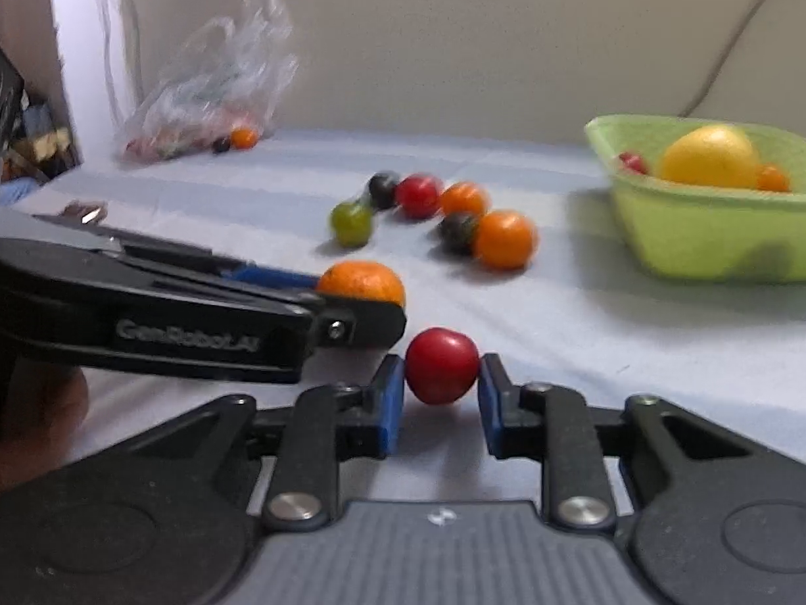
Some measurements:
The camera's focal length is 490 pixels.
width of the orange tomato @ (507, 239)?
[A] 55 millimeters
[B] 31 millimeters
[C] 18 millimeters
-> B
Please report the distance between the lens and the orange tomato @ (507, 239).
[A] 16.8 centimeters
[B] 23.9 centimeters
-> B
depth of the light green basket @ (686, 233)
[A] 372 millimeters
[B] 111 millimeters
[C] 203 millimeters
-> C
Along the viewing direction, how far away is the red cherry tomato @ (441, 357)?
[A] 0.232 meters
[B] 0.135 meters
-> B
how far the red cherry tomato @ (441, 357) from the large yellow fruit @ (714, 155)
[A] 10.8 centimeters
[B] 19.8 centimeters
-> B
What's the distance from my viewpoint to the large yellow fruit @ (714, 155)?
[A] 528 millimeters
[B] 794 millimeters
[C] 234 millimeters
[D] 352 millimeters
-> C
